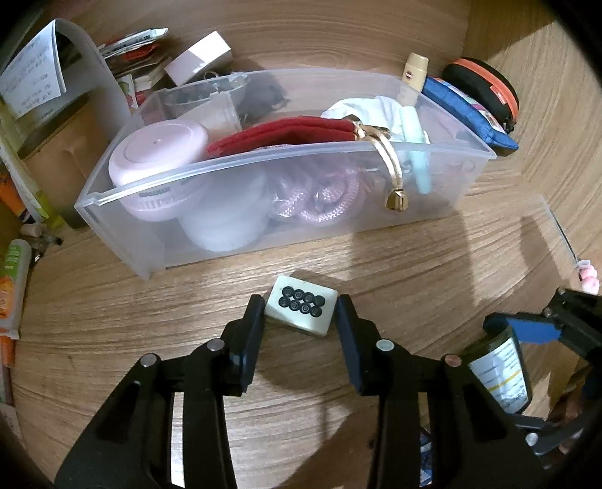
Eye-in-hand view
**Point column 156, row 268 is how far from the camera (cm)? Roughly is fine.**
13 cm

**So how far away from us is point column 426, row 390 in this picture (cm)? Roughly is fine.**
6 cm

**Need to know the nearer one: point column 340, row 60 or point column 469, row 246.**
point column 469, row 246

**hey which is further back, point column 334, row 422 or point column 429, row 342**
point column 429, row 342

